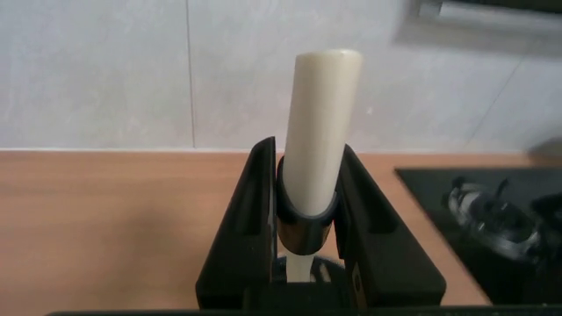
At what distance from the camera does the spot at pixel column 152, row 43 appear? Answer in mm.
527 mm.
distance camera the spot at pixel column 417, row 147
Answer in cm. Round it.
84 cm.
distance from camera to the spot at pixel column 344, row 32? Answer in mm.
581 mm.
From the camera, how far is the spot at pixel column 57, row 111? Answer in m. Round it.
0.58 m.
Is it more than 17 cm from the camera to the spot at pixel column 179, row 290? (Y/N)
Y.
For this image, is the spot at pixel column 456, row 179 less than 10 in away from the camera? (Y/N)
N.
